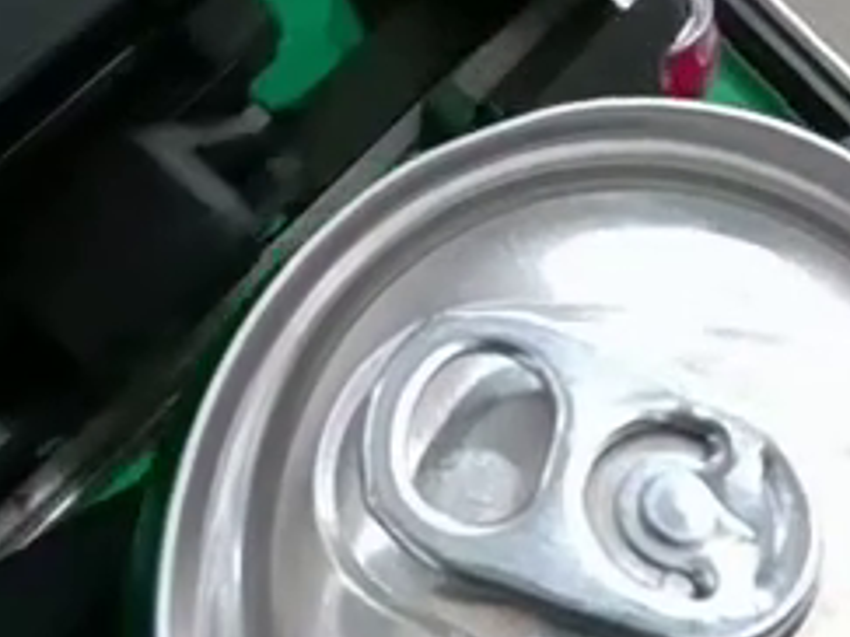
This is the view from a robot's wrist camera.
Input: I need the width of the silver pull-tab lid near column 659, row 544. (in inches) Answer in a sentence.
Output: Width-wise, the silver pull-tab lid near column 659, row 544 comes in at 0.6 inches.
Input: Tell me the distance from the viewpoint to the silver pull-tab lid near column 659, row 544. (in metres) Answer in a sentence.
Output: From where the picture was taken, the silver pull-tab lid near column 659, row 544 is about 0.069 metres away.
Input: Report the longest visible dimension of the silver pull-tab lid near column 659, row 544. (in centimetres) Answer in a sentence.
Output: Physically, the silver pull-tab lid near column 659, row 544 is about 2.9 centimetres in length.
